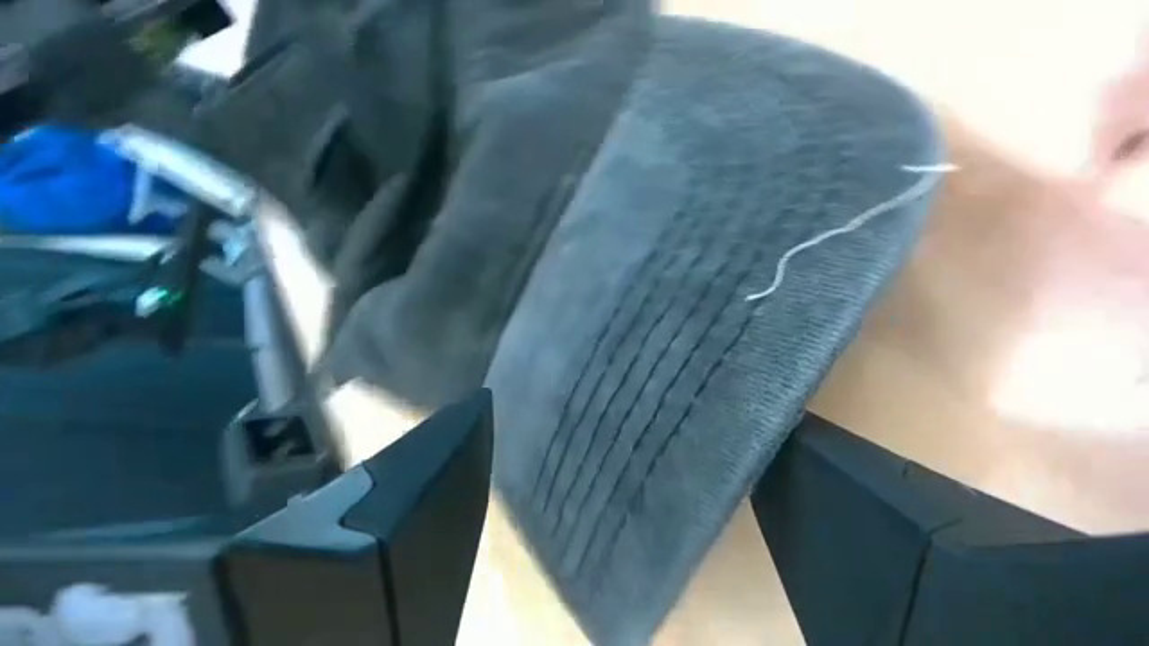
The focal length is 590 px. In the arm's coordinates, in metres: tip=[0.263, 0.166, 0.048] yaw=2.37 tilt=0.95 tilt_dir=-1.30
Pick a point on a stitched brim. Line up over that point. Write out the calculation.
Stitched brim: pixel (710, 359)
Going straight down, the gripper lands at: (634, 422)
Gap right in the picture ≈ 0.014 m
Gap up in the picture ≈ 0.011 m
Picture right, in the arm's axes = (cos(yaw), sin(yaw)) = (cos(2.37), sin(2.37)) = (-0.717, 0.697)
Picture up, in the arm's axes = (-sin(yaw), cos(yaw)) = (-0.697, -0.717)
Move = gap right * picture right + gap up * picture up = 0.014 * (-0.717, 0.697) + 0.011 * (-0.697, -0.717) = (-0.018, 0.002) m
Target = tip + move = (0.263, 0.166) + (-0.018, 0.002) = (0.245, 0.168) m
Distance to move = sqrt((-0.018)^2 + 0.002^2) = 0.018 m
Lined up before the move (within 0.02 m)? 0.018 < 0.02, so yes
